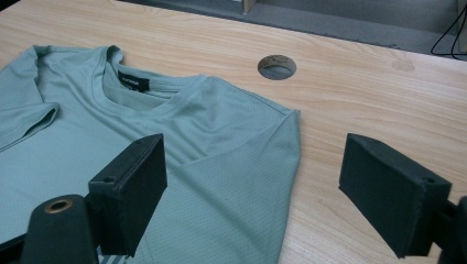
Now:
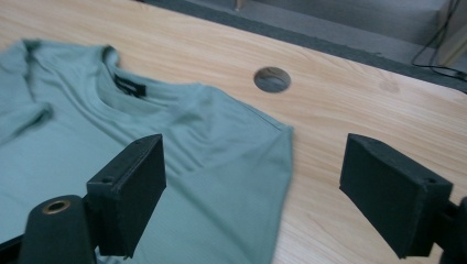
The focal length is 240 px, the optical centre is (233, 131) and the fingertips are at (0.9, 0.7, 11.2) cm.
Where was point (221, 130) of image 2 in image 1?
[225, 118]
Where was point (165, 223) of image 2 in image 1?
[169, 213]
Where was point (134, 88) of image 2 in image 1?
[138, 83]
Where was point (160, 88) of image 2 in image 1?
[163, 81]
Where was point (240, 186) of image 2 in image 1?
[245, 173]
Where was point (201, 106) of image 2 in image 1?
[204, 96]
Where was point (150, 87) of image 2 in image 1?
[153, 81]
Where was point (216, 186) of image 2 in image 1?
[220, 174]
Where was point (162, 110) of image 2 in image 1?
[165, 103]
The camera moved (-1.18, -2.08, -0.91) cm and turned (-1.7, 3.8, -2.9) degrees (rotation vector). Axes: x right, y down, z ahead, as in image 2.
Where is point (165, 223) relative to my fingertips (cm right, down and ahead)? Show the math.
Match in image 1: (169, 213)
Lens distortion: small
With the camera's turn undone = (169, 213) rotated by (1.7, -3.8, 2.9) degrees = (148, 203)
Parallax in y = 203 - 223 = -20 px
Pixels from centre = 203 - 131 = 72 px
Depth = (focal length * move down - pixels from centre * move ahead) / parallax = (240 * (-2.08) - 72 * (-0.91)) / (-20) = (-499.2 - (-65.52)) / (-20) = -433.68 / (-20) = 21.7 cm
Right of the camera = (x - centre x) * depth / focal length = (165 - 233) * 21.7 / 240 = -6.1 cm
Down from the camera = (y - centre y) * depth / focal length = (223 - 131) * 21.7 / 240 = 8.3 cm
From the fingertips = (right, down, depth) - fingertips = (-6.1, 8.3, 21.7) - (0.9, 0.7, 11.2) = (-7.0, 7.6, 10.5) cm
Between the fingers? no
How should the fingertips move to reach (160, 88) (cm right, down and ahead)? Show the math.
Match in image 1: (163, 81)
Lens distortion: small
With the camera's turn undone = (163, 81) rotated by (1.7, -3.8, 2.9) degrees = (148, 68)
Parallax in y = 68 - 88 = -20 px
Pixels from centre = 68 - 131 = -63 px
Depth = (focal length * move down - pixels from centre * move ahead) / parallax = (240 * (-2.08) - (-63) * (-0.91)) / (-20) = (-499.2 - 57.33) / (-20) = -556.53 / (-20) = 27.8 cm
Right of the camera = (x - centre x) * depth / focal length = (160 - 233) * 27.8 / 240 = -8.5 cm
Down from the camera = (y - centre y) * depth / focal length = (88 - 131) * 27.8 / 240 = -5.0 cm
From the fingertips = (right, down, depth) - fingertips = (-8.5, -5.0, 27.8) - (0.9, 0.7, 11.2) = (-9.4, -5.7, 16.6) cm
Between the fingers? no
